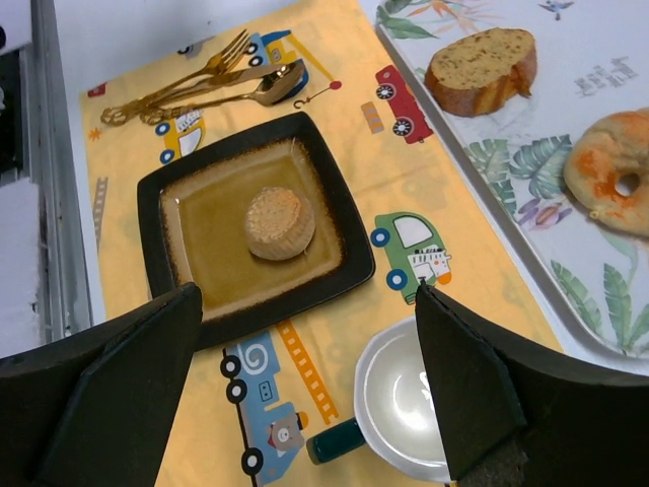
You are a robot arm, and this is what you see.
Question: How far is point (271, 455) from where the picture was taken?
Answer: 31.3 cm

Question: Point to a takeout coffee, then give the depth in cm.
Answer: I don't see a takeout coffee.

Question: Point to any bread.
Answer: (280, 221)

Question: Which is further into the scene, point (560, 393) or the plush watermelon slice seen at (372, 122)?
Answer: No plush watermelon slice in view, so I can't say.

